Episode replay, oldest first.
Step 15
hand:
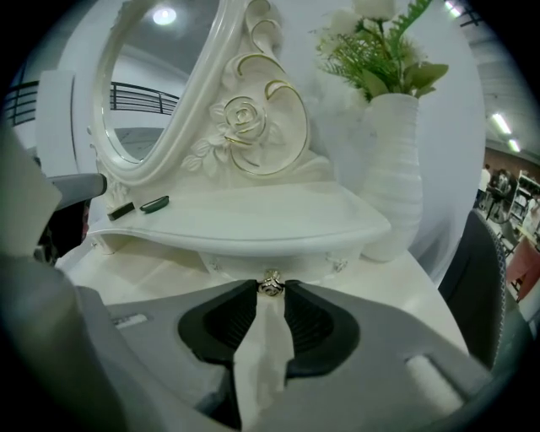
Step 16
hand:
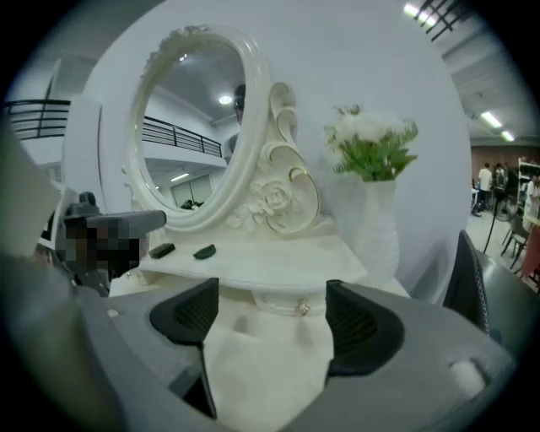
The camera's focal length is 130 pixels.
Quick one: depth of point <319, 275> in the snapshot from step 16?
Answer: 0.161 m
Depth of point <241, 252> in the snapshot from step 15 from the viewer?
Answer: 0.079 m
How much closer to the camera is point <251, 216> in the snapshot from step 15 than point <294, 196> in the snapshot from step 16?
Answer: 0.144 m
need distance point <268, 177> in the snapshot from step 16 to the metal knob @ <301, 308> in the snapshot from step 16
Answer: 0.239 m
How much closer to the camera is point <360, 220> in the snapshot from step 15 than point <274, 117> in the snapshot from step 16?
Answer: 0.122 m
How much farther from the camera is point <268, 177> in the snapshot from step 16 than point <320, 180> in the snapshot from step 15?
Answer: 0.065 m
